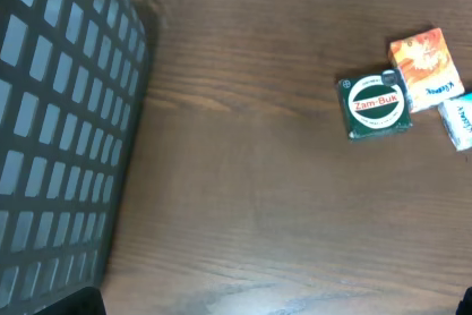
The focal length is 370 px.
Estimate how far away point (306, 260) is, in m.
0.38
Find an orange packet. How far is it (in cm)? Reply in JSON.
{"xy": [419, 52], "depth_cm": 37.2}
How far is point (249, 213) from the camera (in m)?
0.39
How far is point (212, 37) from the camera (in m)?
0.42
